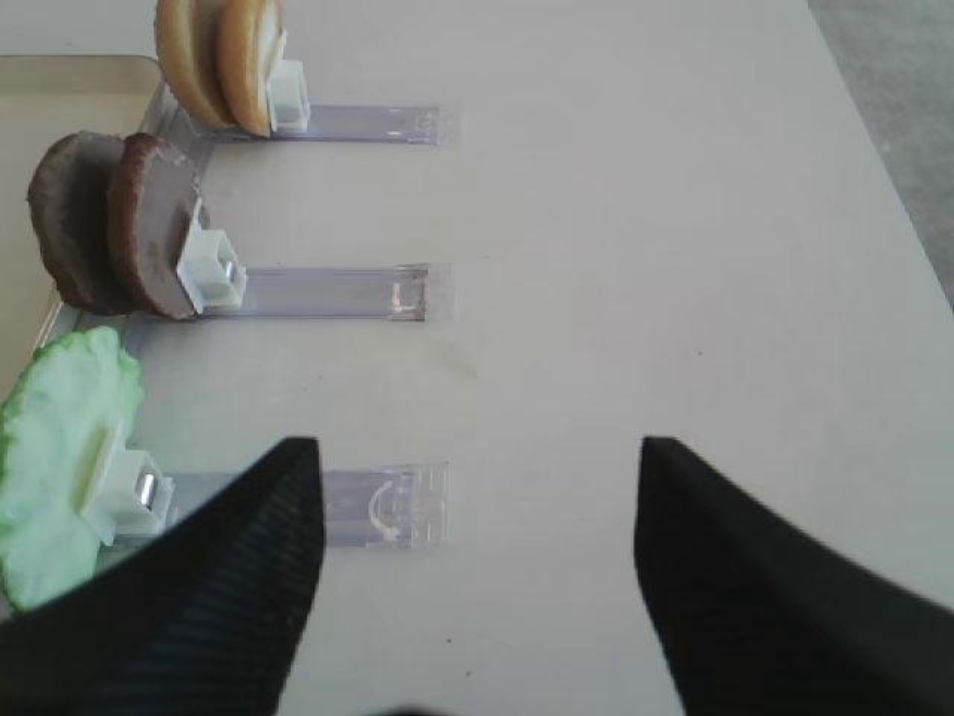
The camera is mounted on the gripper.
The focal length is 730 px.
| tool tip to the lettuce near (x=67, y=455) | 22.1 centimeters. |
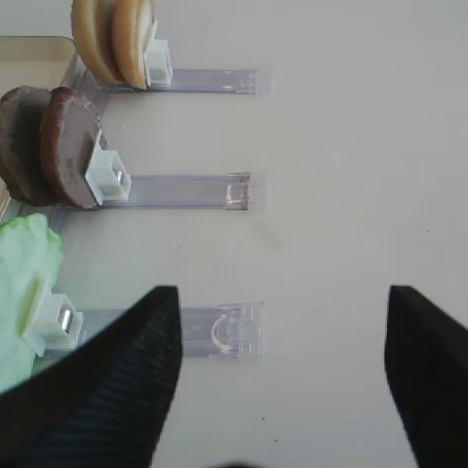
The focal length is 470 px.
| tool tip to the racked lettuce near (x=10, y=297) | 21.8 centimeters. |
